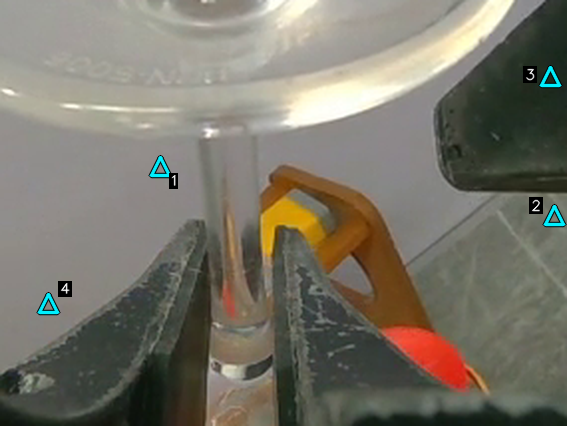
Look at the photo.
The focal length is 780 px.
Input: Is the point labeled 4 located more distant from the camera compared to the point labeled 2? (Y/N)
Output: N
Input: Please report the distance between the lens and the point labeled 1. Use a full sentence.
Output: In camera coordinates, the point labeled 1 has a depth of 72.8 cm.
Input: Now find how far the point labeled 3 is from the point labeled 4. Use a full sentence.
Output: The point labeled 4 and the point labeled 3 sit about 69.5 cm from each other.
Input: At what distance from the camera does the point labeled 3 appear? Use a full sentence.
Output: The camera is separated from the point labeled 3 by 9.8 cm.
